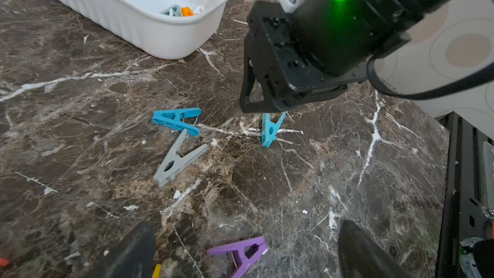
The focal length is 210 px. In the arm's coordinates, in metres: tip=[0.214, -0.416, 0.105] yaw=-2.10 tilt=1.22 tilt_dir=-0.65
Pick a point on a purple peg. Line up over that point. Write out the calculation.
Purple peg: at (244, 261)
Going straight down, the gripper lands at: (206, 267)
Offset right in the image: about 0.027 m
Offset up in the image: about 0.003 m
Image right, in the arm's axes = (cos(yaw), sin(yaw)) = (cos(-2.10), sin(-2.10)) = (-0.505, -0.863)
Image up, in the arm's axes = (-sin(yaw), cos(yaw)) = (0.863, -0.505)
Move = offset right * image right + offset up * image up = 0.027 * (-0.505, -0.863) + 0.003 * (0.863, -0.505) = (-0.011, -0.025) m
New position = tip + move = (0.214, -0.416) + (-0.011, -0.025) = (0.203, -0.441) m
Distance to move = sqrt((-0.011)^2 + (-0.025)^2) = 0.027 m
Lined up already (within 0.02 m)? 0.027 >= 0.02, so no
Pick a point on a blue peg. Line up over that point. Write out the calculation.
Blue peg: at (269, 126)
Going straight down, the gripper lands at: (206, 267)
Offset right in the image: about 0.057 m
Offset up in the image: about 0.129 m
Image right, in the arm's axes = (cos(yaw), sin(yaw)) = (cos(-2.10), sin(-2.10)) = (-0.505, -0.863)
Image up, in the arm's axes = (-sin(yaw), cos(yaw)) = (0.863, -0.505)
Move = offset right * image right + offset up * image up = 0.057 * (-0.505, -0.863) + 0.129 * (0.863, -0.505) = (0.083, -0.114) m
New position = tip + move = (0.214, -0.416) + (0.083, -0.114) = (0.297, -0.530) m
Distance to move = sqrt(0.083^2 + (-0.114)^2) = 0.141 m
Lined up already (within 0.02 m)? 0.141 >= 0.02, so no
